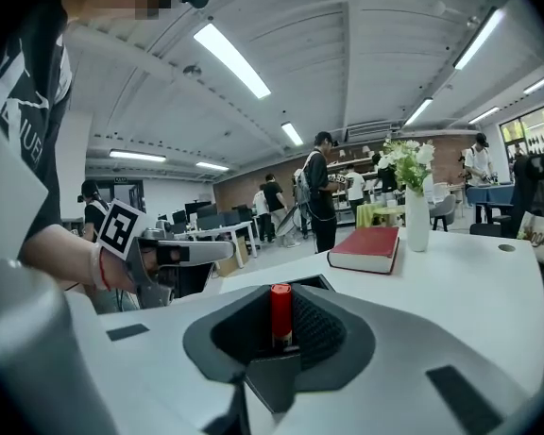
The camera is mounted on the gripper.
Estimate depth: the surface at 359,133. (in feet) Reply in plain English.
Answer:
The surface at 359,133 appears at a camera distance of 10.7ft.
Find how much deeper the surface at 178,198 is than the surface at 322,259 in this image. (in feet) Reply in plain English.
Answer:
Depth-wise, the surface at 178,198 exceeds the surface at 322,259 by 14.3ft.
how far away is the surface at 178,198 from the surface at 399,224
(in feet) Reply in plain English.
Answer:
The distance separating the surface at 399,224 and the surface at 178,198 is roughly 21.9ft.
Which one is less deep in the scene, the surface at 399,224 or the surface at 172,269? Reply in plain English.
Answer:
Between the surface at 399,224 and the surface at 172,269, the one closer to the camera is the surface at 172,269.
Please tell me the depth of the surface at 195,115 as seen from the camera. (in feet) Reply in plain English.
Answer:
In this image, the depth of the surface at 195,115 is roughly 7.1ft.
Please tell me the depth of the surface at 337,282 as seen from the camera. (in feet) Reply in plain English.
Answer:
The camera depth at the surface at 337,282 is 1.0ft.
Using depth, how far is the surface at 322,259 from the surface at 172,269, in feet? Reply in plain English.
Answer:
The segment joining the surface at 322,259 and the surface at 172,269 has a length of 1.4ft.
